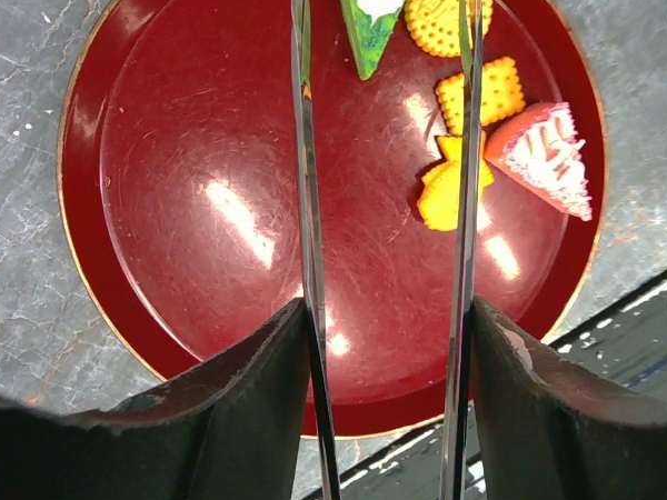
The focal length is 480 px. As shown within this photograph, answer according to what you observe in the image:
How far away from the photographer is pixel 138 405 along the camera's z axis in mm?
78

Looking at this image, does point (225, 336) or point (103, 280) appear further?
point (225, 336)

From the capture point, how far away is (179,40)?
0.263 m

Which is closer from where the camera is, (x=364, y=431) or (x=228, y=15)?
(x=228, y=15)

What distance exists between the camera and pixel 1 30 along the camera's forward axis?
0.263 m

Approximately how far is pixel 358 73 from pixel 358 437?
220 mm

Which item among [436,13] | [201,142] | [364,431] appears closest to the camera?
[436,13]

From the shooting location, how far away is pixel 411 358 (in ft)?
1.046

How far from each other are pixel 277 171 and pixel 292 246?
0.045 meters

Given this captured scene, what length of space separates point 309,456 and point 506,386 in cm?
27.8

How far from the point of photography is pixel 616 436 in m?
0.046

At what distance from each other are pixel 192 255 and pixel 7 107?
119 mm

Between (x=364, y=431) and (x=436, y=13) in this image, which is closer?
(x=436, y=13)

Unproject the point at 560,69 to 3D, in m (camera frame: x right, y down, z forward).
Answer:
(0.131, -0.105, 0.262)

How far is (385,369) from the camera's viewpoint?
1.051 feet

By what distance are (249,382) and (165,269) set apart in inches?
8.86

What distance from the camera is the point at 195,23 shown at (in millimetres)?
261

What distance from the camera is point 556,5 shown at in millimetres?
241

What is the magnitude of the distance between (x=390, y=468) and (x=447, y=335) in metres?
0.112

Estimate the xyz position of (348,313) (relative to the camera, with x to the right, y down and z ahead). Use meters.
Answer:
(0.011, 0.041, 0.308)

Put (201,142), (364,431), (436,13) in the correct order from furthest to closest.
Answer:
(364,431) → (201,142) → (436,13)

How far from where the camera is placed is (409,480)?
0.351 metres

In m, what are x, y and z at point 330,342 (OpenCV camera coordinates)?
(-0.001, 0.060, 0.313)
